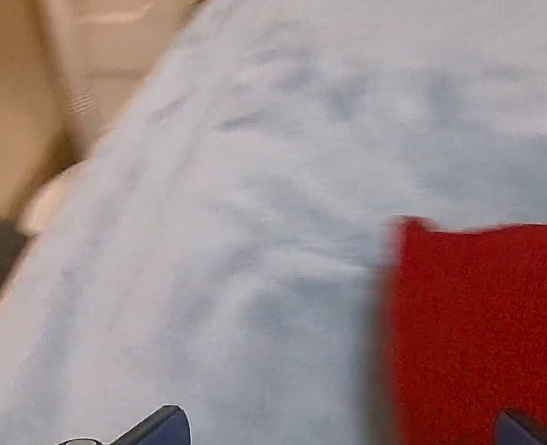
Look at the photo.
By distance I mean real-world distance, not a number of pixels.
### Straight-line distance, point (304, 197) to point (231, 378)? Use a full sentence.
Going straight from point (304, 197) to point (231, 378) covers 12.4cm.

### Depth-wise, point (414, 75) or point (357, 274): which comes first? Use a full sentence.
Between point (414, 75) and point (357, 274), the one closer to the camera is point (357, 274).

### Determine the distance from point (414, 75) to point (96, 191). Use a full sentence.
The distance separating point (414, 75) and point (96, 191) is roughly 26.4cm.

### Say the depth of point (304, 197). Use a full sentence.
Measured from the camera, point (304, 197) is 33.1cm away.

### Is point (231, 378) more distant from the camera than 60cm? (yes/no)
no

